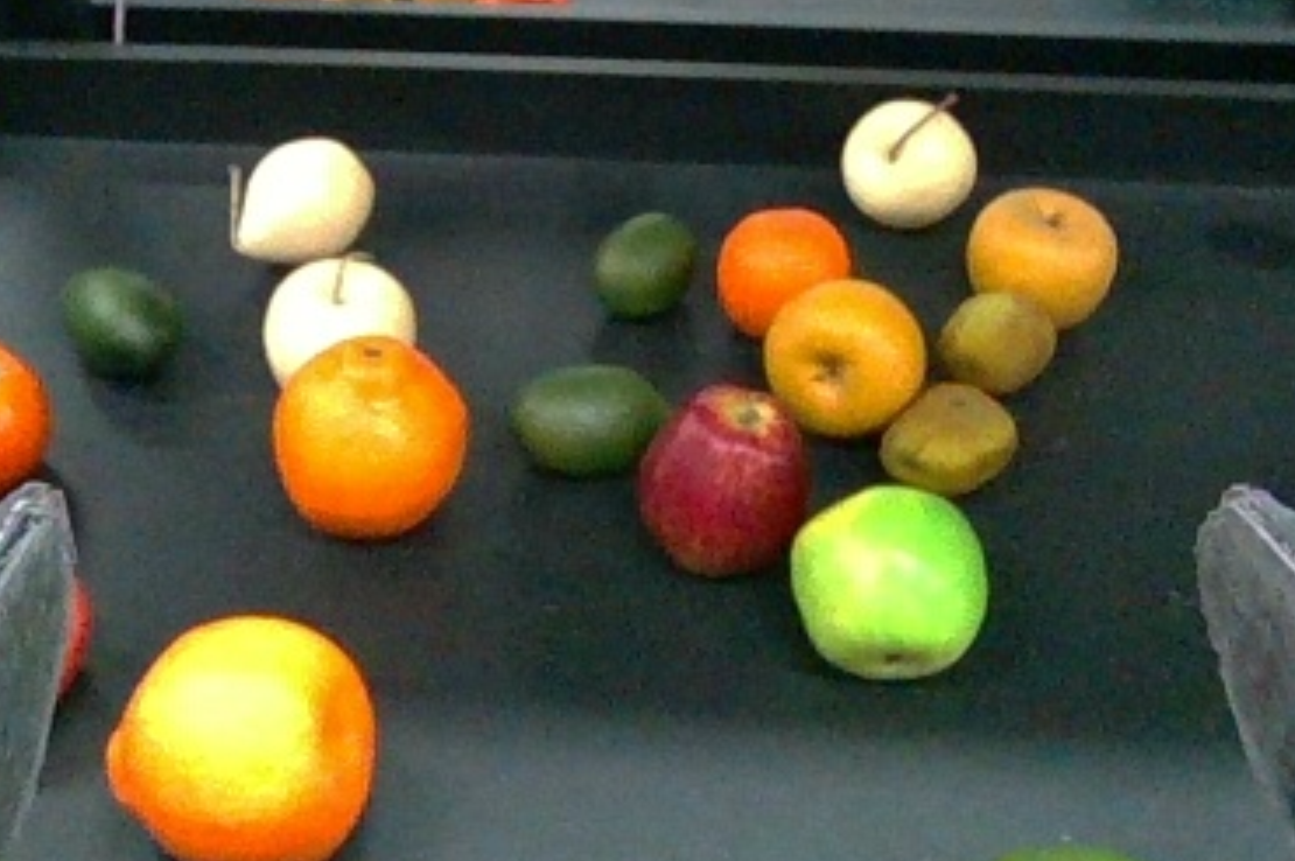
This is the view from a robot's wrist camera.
> Which way, right or left, should the view swing so the shot moves off the red apple at (726, 481) and onto the cream-white pear-like fruit at (309, 197)?
Left.
> If a tool must reach the golden-yellow apple at (841, 358) from the side facing the cream-white pear-like fruit at (309, 197), is that right or left, from the camera's view?
Left.
> If a detector's box slid from the red apple at (726, 481) onto the dark green avocado by mistake, did it slide left or right?
Left.
> To give the dark green avocado more sideways clearance from the golden-yellow apple at (841, 358), which way should the dark green avocado be slid in the image, right or left?
Left.
